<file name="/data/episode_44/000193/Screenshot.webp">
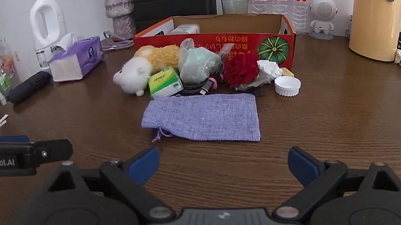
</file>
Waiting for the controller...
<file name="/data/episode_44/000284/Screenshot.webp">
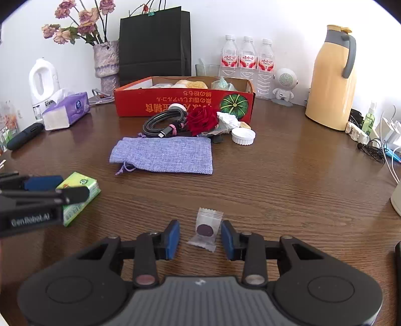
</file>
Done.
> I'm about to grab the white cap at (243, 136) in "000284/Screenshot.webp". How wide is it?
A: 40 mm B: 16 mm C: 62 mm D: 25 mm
A: 40 mm
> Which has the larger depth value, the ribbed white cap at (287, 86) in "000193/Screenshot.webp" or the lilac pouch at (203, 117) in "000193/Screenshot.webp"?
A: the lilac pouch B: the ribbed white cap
B: the ribbed white cap
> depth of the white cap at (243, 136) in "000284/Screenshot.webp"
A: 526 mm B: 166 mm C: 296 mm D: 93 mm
C: 296 mm
